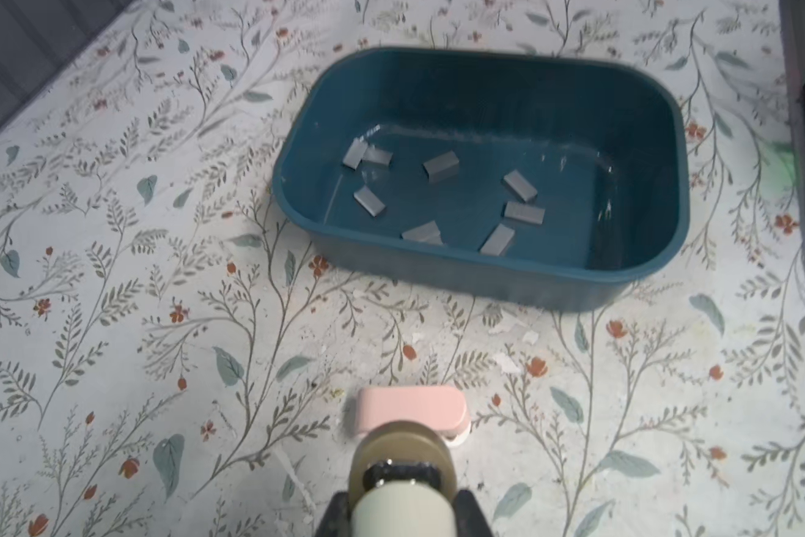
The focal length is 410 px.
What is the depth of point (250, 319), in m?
0.292
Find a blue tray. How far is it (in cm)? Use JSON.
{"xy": [576, 122], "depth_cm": 31.2}
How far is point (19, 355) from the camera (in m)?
0.297
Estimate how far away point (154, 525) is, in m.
0.236
